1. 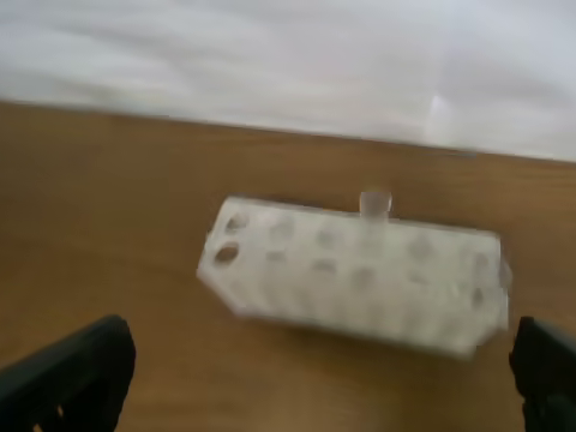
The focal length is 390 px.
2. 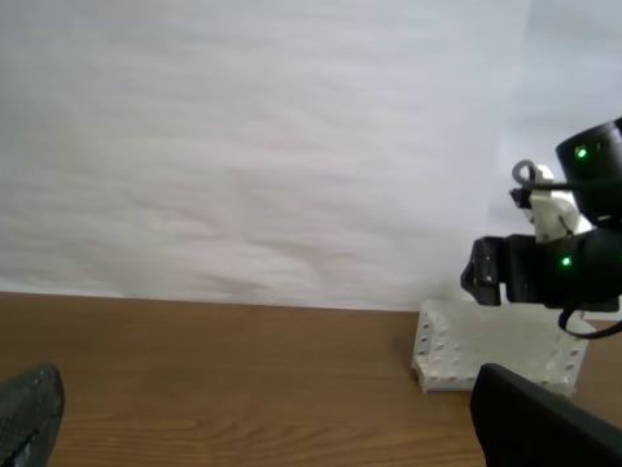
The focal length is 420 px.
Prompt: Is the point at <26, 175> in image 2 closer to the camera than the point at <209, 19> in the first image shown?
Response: No.

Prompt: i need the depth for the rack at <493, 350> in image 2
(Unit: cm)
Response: 50.4

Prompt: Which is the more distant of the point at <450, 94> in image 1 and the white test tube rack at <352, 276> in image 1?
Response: point at <450, 94> in image 1

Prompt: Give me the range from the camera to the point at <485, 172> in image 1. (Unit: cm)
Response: 35.0

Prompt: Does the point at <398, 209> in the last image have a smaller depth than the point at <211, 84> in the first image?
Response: No.

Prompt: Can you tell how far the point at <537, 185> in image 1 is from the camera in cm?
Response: 33.4

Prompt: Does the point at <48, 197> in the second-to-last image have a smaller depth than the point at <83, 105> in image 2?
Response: Yes.

